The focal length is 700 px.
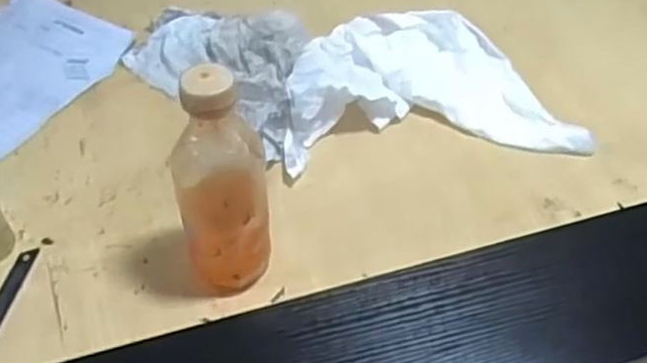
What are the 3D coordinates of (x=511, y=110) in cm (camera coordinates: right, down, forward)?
(19.9, -7.5, 74.5)

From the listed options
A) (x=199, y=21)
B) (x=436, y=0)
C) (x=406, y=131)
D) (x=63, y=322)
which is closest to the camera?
(x=63, y=322)

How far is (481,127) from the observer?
28.98 inches

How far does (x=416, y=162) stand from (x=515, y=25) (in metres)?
0.305

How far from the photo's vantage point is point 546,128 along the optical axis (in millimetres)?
725

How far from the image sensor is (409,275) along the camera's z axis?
535mm

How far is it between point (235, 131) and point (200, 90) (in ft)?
0.162

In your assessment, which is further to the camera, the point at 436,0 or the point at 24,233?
the point at 436,0

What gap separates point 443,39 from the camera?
0.789 m

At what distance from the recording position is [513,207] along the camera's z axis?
67.5 cm

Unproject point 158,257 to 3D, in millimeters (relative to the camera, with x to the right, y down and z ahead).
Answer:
(-149, 68, 633)

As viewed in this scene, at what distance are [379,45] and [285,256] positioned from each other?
273 mm

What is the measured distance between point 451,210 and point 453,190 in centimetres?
2.5

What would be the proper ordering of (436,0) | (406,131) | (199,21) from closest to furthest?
(406,131)
(199,21)
(436,0)

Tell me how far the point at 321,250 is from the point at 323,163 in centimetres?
10.9

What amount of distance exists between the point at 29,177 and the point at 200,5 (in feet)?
1.125

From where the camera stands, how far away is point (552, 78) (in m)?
0.850

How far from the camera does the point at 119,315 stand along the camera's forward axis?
1.957 feet

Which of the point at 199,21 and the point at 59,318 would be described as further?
the point at 199,21

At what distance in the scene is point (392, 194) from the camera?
0.693 metres

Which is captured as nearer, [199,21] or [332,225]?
[332,225]

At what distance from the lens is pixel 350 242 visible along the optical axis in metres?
0.651

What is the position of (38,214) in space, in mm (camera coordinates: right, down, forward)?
(-273, 32, 669)
